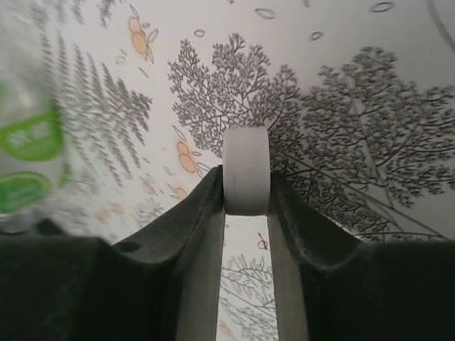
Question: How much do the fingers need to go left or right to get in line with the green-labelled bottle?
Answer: 15.4 centimeters to the left.

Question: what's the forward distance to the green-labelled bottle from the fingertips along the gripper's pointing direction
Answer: 7.5 centimeters.

